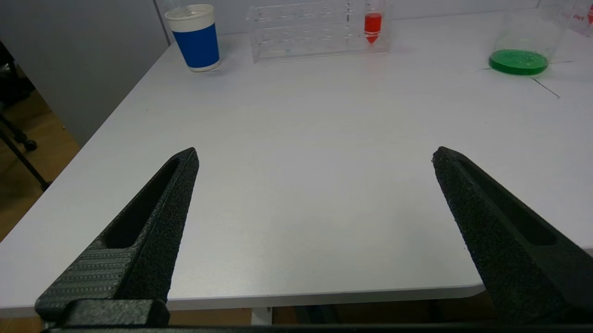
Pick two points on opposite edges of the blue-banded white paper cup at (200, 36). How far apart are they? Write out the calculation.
Physical span ≈ 6.6 cm
Opposite edges: (178, 44), (215, 32)
Span in the image = sqrt((215 - 178)^2 + (44 - 32)^2) = 39 px
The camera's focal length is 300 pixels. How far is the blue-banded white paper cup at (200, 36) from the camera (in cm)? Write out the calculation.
Distance from the camera = focal length * physical span / span in the image = 300 * 6.6 / 39 = 50.8 cm
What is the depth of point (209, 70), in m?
0.538
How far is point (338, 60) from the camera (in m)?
0.521
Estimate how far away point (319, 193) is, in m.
0.287
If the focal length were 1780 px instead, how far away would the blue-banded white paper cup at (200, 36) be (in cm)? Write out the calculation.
Distance from the camera = focal length * physical span / span in the image = 1780 * 6.6 / 39 = 301.2 cm
